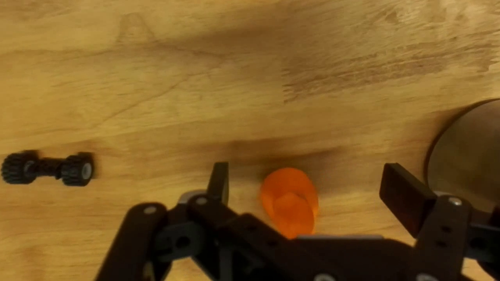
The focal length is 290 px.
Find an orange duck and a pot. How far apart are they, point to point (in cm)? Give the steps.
Orange duck: at (290, 203), depth ≈ 16.3 cm
Pot: at (466, 156), depth ≈ 16.5 cm
Gap in the image plane ≈ 10.5 cm
Depth gap = 16.5 - 16.3 = 0.2 cm
Total distance = sqrt(gap in the image plane^2 + depth gap^2) = sqrt(10.5^2 + 0.2^2) = 10.5 cm
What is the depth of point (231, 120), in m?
0.192
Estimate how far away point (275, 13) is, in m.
0.171
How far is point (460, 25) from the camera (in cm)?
17.4
